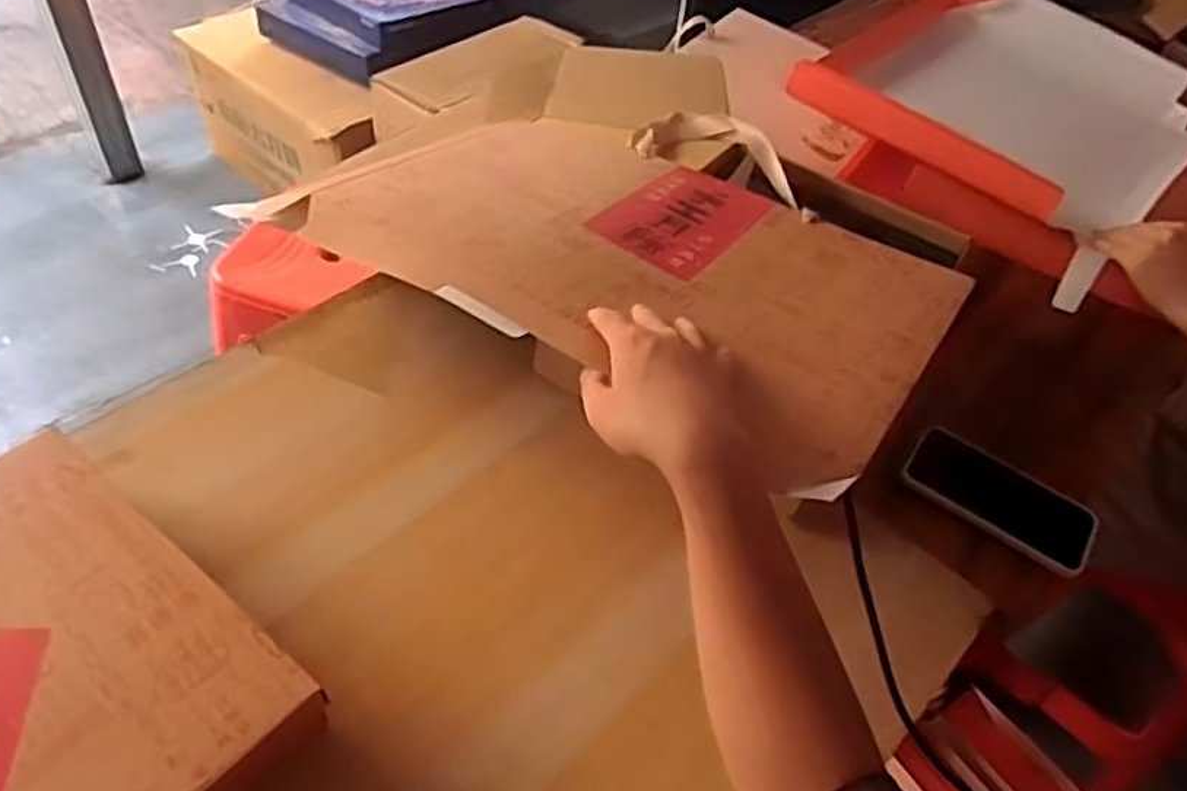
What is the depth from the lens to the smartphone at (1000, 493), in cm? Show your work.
Opposite edges: (911, 451), (1091, 551)
Actual size parallel to the image plane ≈ 17.3 cm
Size in pixels = √((1091 - 911)² + (551 - 451)²) = 206 px
Focal length ≈ 840 px
Depth = focal length · actual size / size in pixels = 840 · 17.3 / 206 = 70.5 cm
